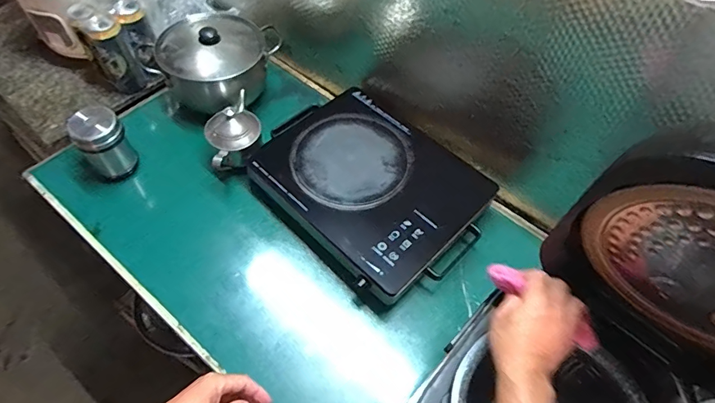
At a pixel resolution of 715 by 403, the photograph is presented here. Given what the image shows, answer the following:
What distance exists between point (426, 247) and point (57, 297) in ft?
4.720

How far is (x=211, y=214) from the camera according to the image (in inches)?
34.22

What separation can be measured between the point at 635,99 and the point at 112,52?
999 millimetres

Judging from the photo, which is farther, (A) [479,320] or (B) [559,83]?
(B) [559,83]

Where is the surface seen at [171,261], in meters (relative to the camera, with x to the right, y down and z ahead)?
(-0.349, 0.113, 0.825)

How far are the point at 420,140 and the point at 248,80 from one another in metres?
0.432

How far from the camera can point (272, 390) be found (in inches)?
27.04

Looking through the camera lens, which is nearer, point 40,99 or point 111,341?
point 40,99

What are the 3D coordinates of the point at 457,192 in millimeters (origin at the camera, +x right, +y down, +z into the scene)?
(255, -22, 1123)

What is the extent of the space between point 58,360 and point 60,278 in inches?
14.12

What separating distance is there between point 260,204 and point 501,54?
514 mm

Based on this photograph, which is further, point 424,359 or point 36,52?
point 36,52

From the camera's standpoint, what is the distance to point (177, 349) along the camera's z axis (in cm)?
127.9

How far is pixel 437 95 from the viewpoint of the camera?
89.1cm

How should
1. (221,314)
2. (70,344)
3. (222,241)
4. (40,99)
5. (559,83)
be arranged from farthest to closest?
(70,344) → (40,99) → (222,241) → (221,314) → (559,83)

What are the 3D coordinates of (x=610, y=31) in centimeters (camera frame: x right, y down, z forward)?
(33.3, -22.3, 57.7)

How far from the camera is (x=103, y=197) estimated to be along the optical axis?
34.83 inches

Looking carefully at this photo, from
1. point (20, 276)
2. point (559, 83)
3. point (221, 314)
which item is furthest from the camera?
point (20, 276)

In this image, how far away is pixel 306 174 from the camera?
2.742 ft

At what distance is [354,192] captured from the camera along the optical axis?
2.706 feet

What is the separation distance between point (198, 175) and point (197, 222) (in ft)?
0.358

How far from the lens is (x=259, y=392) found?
1.907 ft

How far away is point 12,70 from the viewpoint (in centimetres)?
106.6
